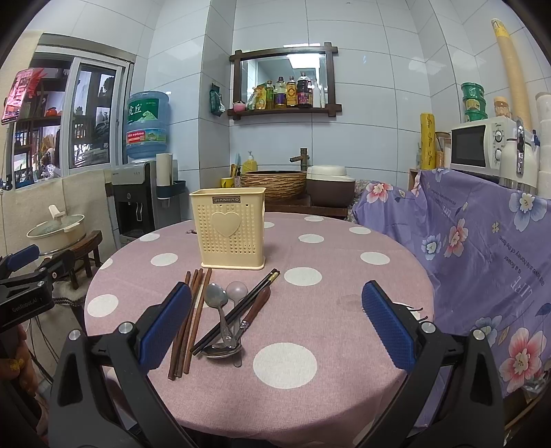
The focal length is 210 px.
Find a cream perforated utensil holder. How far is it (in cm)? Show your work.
Pixel: (228, 216)
Opposite edges: (195, 228), (263, 228)
Apparent size = 263 - 195 = 68 px
Real size: about 13.4 cm
Depth = focal length * real size / apparent size = 210 * 13.4 / 68 = 41.4 cm
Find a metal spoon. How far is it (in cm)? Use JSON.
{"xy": [215, 296], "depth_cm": 30.9}
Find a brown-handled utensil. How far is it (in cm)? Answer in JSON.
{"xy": [211, 352], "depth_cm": 18.6}
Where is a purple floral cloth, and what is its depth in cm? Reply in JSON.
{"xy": [452, 229], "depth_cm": 64.8}
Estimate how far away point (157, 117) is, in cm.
91.6
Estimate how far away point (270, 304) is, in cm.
31.0
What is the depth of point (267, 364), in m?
0.199
